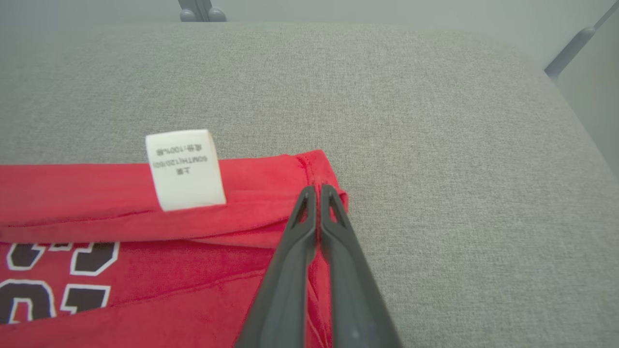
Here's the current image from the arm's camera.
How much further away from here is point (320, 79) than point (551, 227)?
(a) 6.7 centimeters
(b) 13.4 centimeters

a

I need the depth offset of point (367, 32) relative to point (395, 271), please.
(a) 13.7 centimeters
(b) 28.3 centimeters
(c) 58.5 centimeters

a

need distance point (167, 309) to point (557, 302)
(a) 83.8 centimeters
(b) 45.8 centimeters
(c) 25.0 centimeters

c

